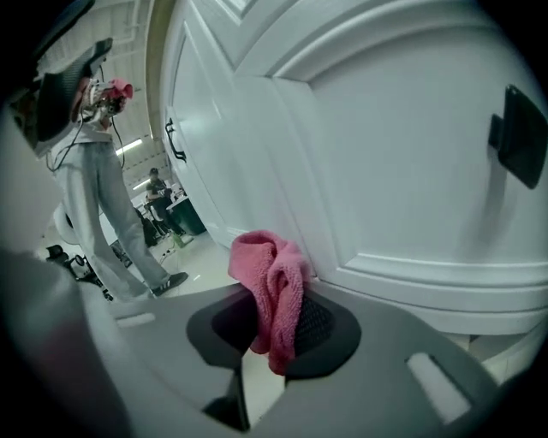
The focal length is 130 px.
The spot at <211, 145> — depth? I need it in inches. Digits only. 6.6
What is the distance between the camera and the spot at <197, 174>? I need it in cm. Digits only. 27.4
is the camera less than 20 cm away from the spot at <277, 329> yes
